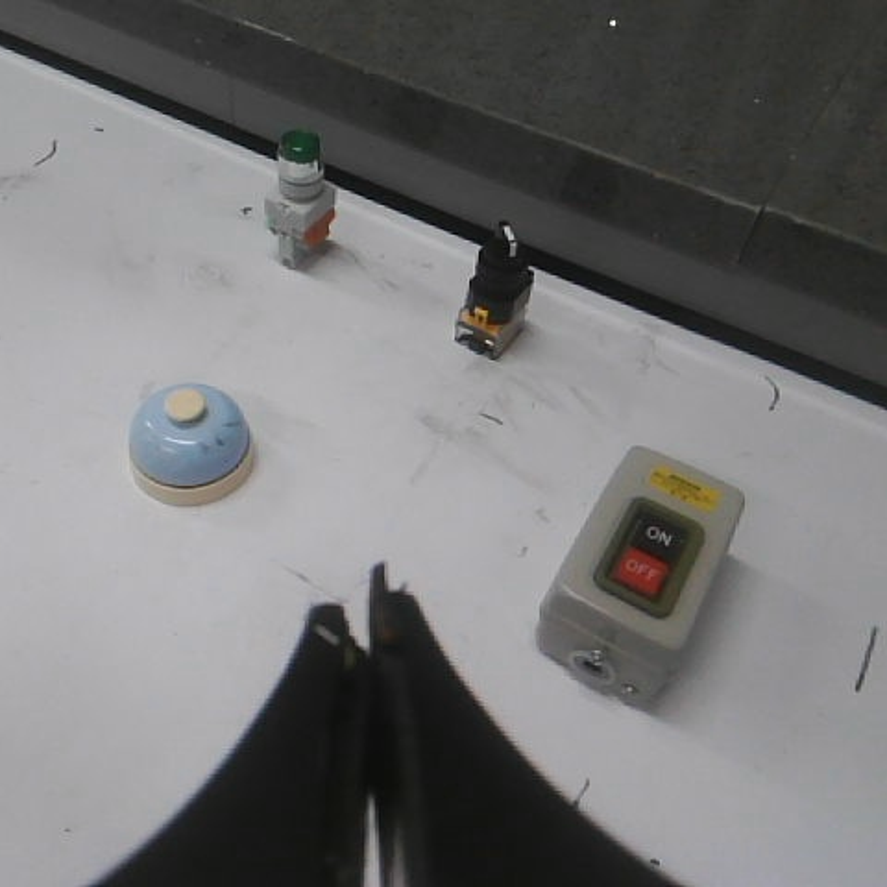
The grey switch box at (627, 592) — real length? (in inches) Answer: 4.2 inches
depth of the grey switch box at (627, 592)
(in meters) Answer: 0.367 meters
